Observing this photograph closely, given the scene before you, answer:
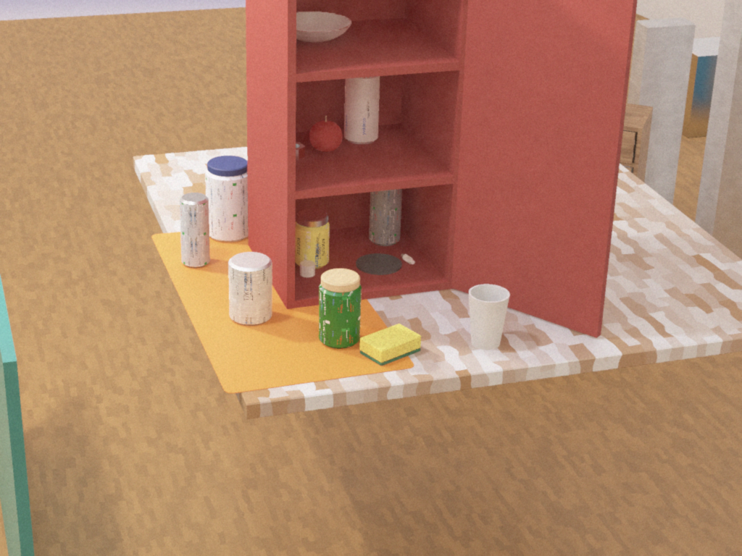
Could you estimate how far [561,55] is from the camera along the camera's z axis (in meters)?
2.336

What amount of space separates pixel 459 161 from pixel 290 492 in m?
1.104

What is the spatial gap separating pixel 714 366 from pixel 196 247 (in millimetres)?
1788

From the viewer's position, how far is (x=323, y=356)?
2.401 m

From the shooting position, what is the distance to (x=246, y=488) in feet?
10.922

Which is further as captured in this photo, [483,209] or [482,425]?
[482,425]

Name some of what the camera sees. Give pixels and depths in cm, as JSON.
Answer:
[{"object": "cap", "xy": [307, 268], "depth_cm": 263.2}]

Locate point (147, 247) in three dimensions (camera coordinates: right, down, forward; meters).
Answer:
(-0.698, -0.096, 4.510)

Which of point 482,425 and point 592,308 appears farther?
point 482,425

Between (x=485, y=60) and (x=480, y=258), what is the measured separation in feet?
1.190

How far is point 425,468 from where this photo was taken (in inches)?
134.89

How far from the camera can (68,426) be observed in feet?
11.650

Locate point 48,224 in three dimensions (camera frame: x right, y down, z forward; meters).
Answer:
(-1.037, -0.174, 4.650)

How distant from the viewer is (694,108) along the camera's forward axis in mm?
5496

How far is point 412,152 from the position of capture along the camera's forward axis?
104.20 inches

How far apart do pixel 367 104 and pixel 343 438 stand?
114.4 centimetres

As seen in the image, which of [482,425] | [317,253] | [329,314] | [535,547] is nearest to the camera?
[329,314]

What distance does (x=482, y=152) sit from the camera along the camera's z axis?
2.497 meters
